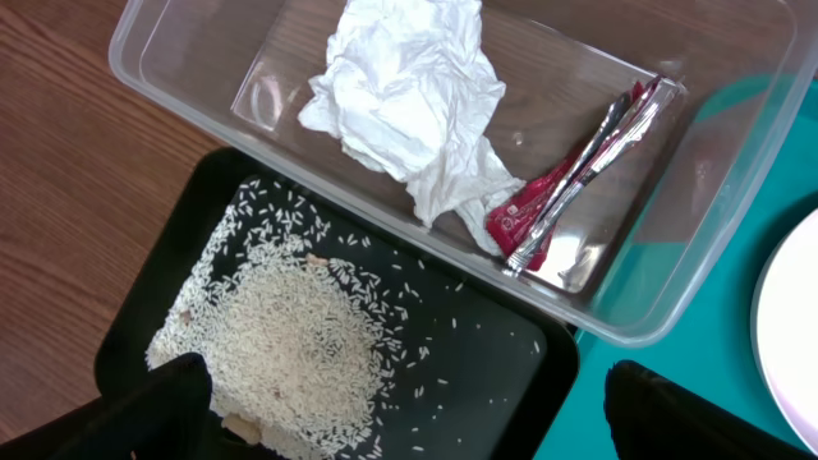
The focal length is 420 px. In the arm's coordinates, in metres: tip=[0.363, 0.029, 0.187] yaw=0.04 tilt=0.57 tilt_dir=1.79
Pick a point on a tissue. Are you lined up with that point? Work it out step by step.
Tissue: pixel (409, 90)
Spot straight below the gripper: (441, 308)
Error right in the picture ≈ -0.018 m
Error up in the picture ≈ 0.141 m
Picture right, in the arm's axes = (cos(yaw), sin(yaw)) = (cos(0.04), sin(0.04)) = (0.999, 0.040)
Picture up, in the arm's axes = (-sin(yaw), cos(yaw)) = (-0.040, 0.999)
Move = error right × picture right + error up × picture up = -0.018 × (0.999, 0.040) + 0.141 × (-0.040, 0.999) = (-0.024, 0.140) m
Goal = tip + move = (0.363, 0.029) + (-0.024, 0.140) = (0.339, 0.169) m
Distance to move = √((-0.024)² + 0.140²) = 0.142 m
Lined up (within 0.02 m)? 0.142 ≥ 0.02, so no
